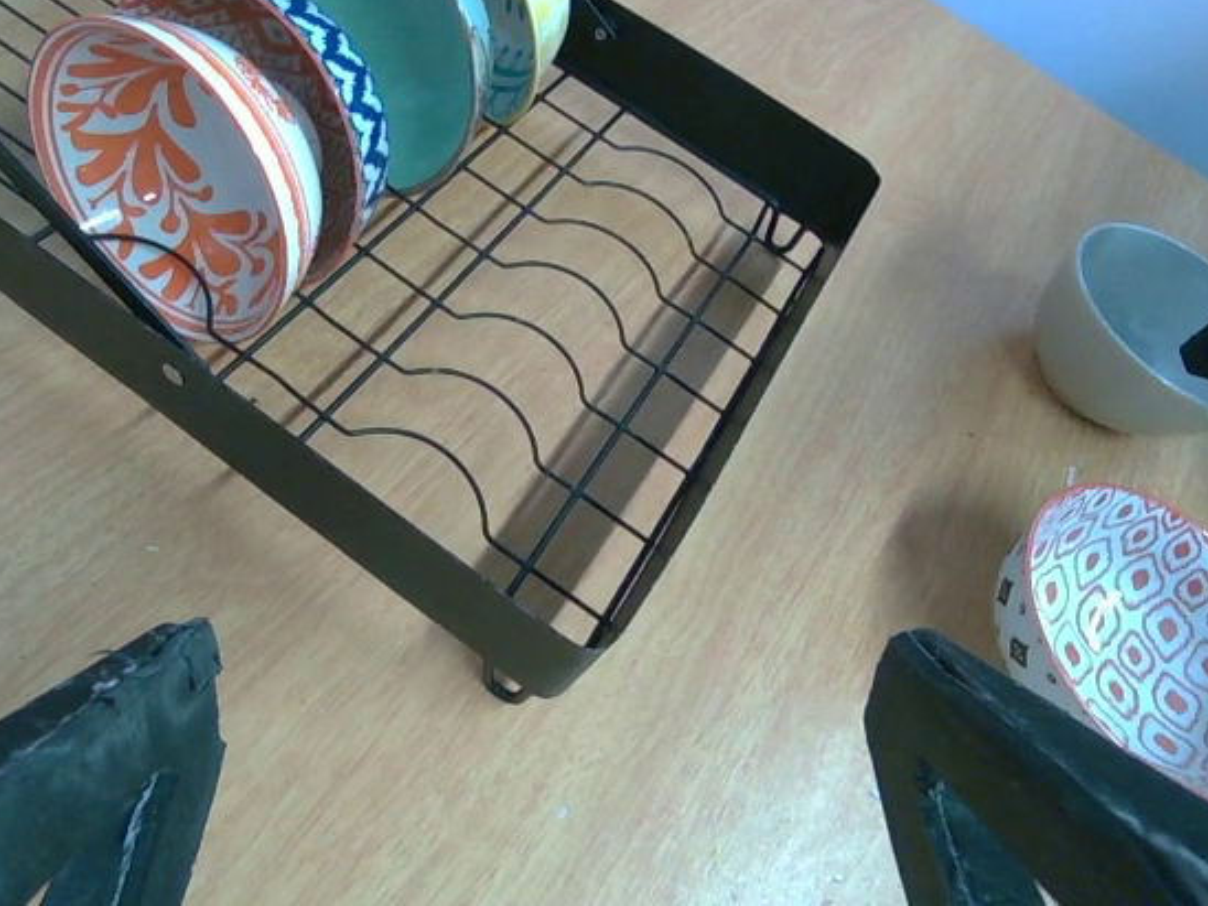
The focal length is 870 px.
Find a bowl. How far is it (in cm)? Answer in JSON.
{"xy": [173, 146], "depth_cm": 32.7}
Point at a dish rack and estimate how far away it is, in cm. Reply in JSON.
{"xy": [505, 408], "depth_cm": 35.3}
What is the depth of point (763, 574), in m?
0.35
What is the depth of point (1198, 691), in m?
0.34
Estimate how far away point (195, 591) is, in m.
0.28
